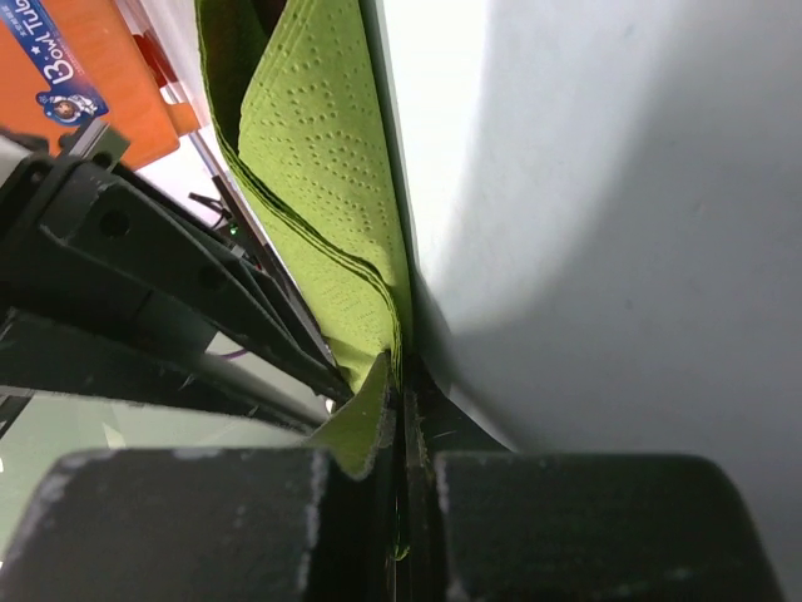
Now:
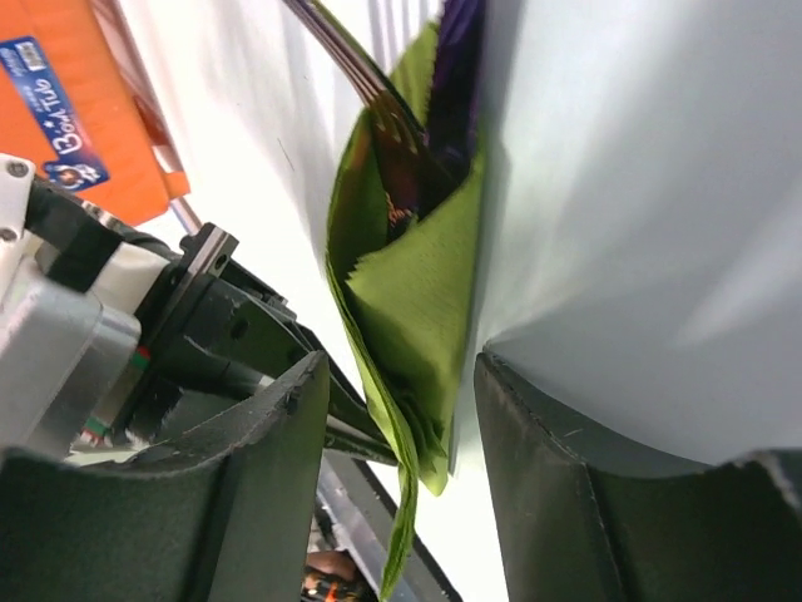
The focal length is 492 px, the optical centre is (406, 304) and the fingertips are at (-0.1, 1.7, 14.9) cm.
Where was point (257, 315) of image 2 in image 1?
[143, 211]
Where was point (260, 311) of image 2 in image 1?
[147, 208]
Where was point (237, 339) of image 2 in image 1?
[114, 236]
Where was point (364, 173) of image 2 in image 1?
[236, 10]
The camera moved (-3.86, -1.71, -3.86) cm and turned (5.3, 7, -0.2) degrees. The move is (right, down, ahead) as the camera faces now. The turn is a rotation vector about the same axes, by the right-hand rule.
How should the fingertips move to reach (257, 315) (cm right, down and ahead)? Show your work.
Same point in image 1: (143, 211)
Lens distortion: small
Corrected for the turn = (143, 211) rotated by (-5.3, -7, 0.2) degrees = (65, 251)
Shift in x = 65 − 257 = -192 px
Pixels from centre = 65 − 406 = -341 px
Depth = (focal length × move right − pixels from centre × move ahead) / shift = (492 × (-3.86) − (-341) × (-3.86)) / (-192) = (-1899.12 − 1316.26) / (-192) = -3215.38 / (-192) = 16.7 cm
Right of the camera = (x − centre x) × depth / focal length = (257 − 406) × 16.7 / 492 = -5.1 cm
Down from the camera = (y − centre y) × depth / focal length = (315 − 304) × 16.7 / 492 = 0.4 cm
Offset = (right, down, depth) − fingertips = (-5.1, 0.4, 16.7) − (-0.1, 1.7, 14.9) = (-5.0, -1.3, 1.8) cm
Would closing now pinch that exact spot? no
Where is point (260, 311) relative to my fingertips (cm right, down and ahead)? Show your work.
Same point in image 1: (147, 208)
Lens distortion: small
Corrected for the turn = (147, 208) rotated by (-5.3, -7, 0.2) degrees = (69, 248)
Shift in x = 69 − 260 = -191 px
Pixels from centre = 69 − 406 = -337 px
Depth = (focal length × move right − pixels from centre × move ahead) / shift = (492 × (-3.86) − (-337) × (-3.86)) / (-191) = (-1899.12 − 1300.82) / (-191) = -3199.94 / (-191) = 16.8 cm
Right of the camera = (x − centre x) × depth / focal length = (260 − 406) × 16.8 / 492 = -5.0 cm
Down from the camera = (y − centre y) × depth / focal length = (311 − 304) × 16.8 / 492 = 0.2 cm
Offset = (right, down, depth) − fingertips = (-5.0, 0.2, 16.8) − (-0.1, 1.7, 14.9) = (-4.9, -1.5, 1.9) cm
Would closing now pinch that exact spot? no
